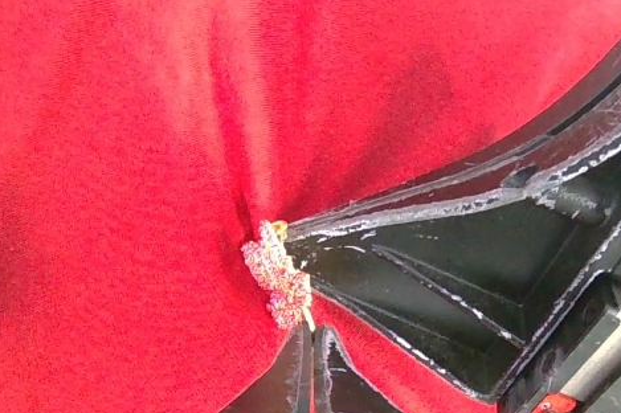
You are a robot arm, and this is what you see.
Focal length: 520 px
Q: Horizontal direction for moving the red cloth at pixel (x=103, y=114) to the glittery pink-gold brooch at pixel (x=268, y=260)? (left/right)
A: Right
Q: To drag the glittery pink-gold brooch at pixel (x=268, y=260) across to the red cloth at pixel (x=103, y=114), does it go up or down in the image?
A: Up
